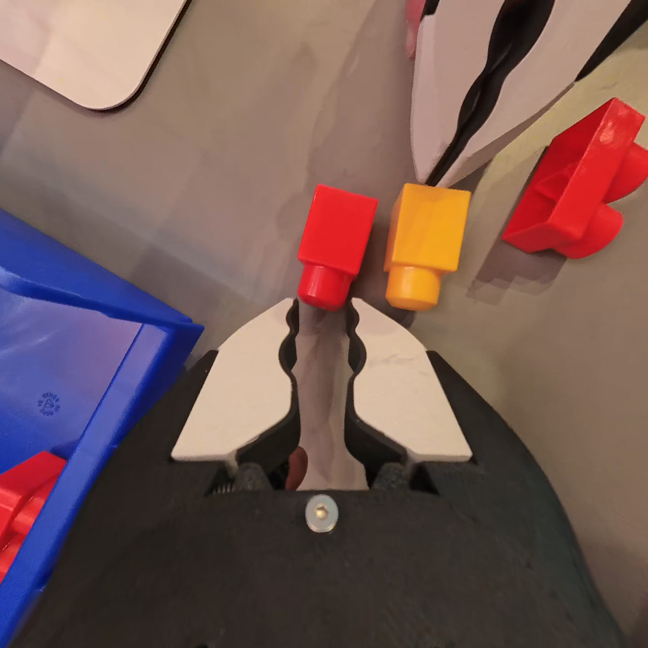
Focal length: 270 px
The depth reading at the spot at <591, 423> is one hundred fifty-six millimetres.
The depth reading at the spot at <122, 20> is one hundred sixty-six millimetres.
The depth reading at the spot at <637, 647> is one hundred fifty-five millimetres.
